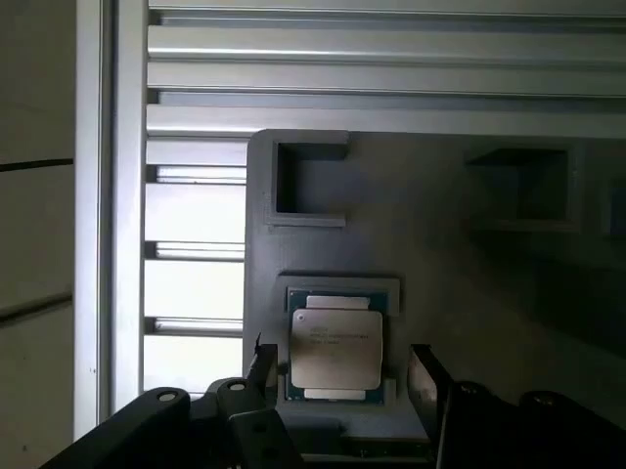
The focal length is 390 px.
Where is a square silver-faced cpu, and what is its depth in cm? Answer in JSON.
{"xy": [335, 347], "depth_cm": 17.9}
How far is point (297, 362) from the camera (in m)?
0.180
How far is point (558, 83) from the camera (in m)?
0.195
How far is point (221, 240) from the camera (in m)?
0.200
